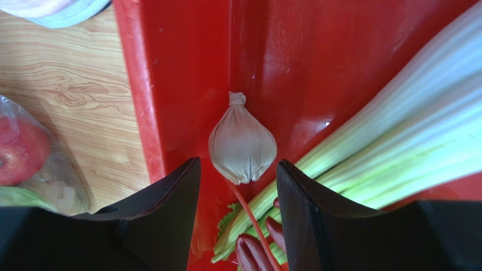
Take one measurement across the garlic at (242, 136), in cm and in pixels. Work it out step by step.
Real size ≈ 3.9 cm
Endpoints: (211, 159), (260, 124)
Size in the image = √((260 − 211)² + (159 − 124)²) = 60 px
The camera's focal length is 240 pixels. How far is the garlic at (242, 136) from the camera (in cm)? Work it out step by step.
Depth = focal length × real size / size in the image = 240 × 3.9 / 60 = 15.6 cm
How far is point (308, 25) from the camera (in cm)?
13.9
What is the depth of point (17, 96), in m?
0.286
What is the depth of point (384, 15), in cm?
12.4
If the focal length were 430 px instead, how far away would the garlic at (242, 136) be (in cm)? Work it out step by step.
Depth = focal length × real size / size in the image = 430 × 3.9 / 60 = 27.9 cm
